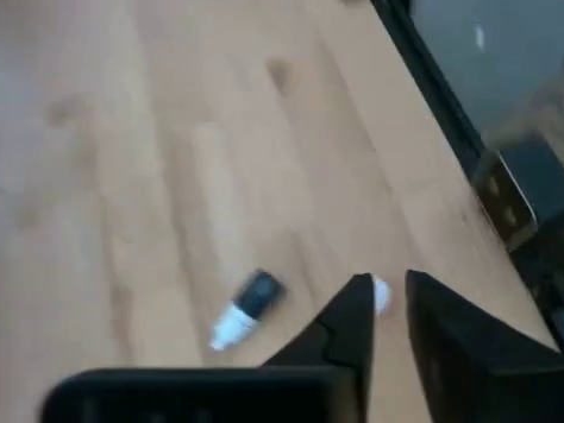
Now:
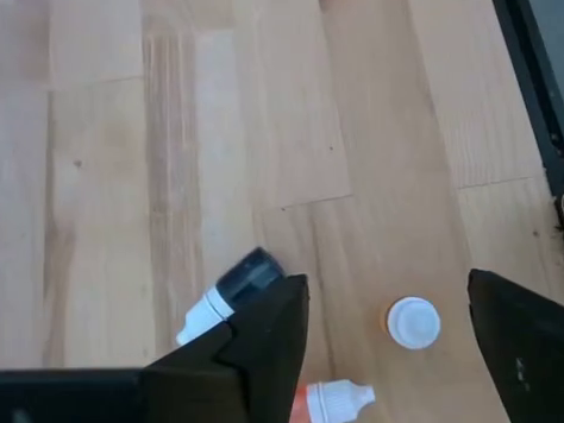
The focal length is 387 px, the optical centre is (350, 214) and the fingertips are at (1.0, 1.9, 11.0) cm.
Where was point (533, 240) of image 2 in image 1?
[463, 223]
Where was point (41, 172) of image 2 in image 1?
[102, 254]
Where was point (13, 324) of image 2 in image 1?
[97, 360]
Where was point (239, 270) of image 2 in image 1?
[251, 289]
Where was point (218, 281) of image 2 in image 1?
[237, 300]
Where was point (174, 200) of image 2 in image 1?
[196, 250]
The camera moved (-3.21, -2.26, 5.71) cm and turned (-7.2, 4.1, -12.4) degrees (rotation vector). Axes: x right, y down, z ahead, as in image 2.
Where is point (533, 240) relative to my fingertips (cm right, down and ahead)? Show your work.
Match in image 1: (463, 223)
Lens distortion: small
Without the rotation = (463, 223) rotated by (7.2, -4.1, 12.4) degrees = (435, 196)
Parallax in x = 435 - 533 = -98 px
Pixels from centre = 435 - 350 = 85 px
Depth = (focal length × move right - pixels from centre × move ahead) / parallax = (387 × (-3.21) - 85 × 5.71) / (-98) = (-1242.27 - 485.35) / (-98) = -1727.62 / (-98) = 17.6 cm
Right of the camera = (x - centre x) × depth / focal length = (533 - 350) × 17.6 / 387 = 8.3 cm
Down from the camera = (y - centre y) × depth / focal length = (240 - 214) × 17.6 / 387 = 1.2 cm
Offset = (right, down, depth) - fingertips = (8.3, 1.2, 17.6) - (1.0, 1.9, 11.0) = (7.3, -0.7, 6.6) cm
If I closed now, would that point be between the fingertips? no
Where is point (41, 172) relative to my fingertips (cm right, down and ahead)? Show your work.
Match in image 1: (102, 254)
Lens distortion: small
Without the rotation = (102, 254) rotated by (7.2, -4.1, 12.4) degrees = (62, 146)
Parallax in y = 146 - 172 = -26 px
Pixels from centre = 146 - 214 = -68 px
Depth = (focal length × move down - pixels from centre × move ahead) / parallax = (387 × (-2.26) - (-68) × 5.71) / (-26) = (-874.62 - (-388.28)) / (-26) = -486.34 / (-26) = 18.7 cm
Right of the camera ≈ -15.2 cm
Down from the camera ≈ -2.0 cm
Offset = (right, down, depth) - fingertips = (-15.2, -2.0, 18.7) - (1.0, 1.9, 11.0) = (-16.2, -3.9, 7.7) cm
If I closed now, would that point be between the fingertips? no
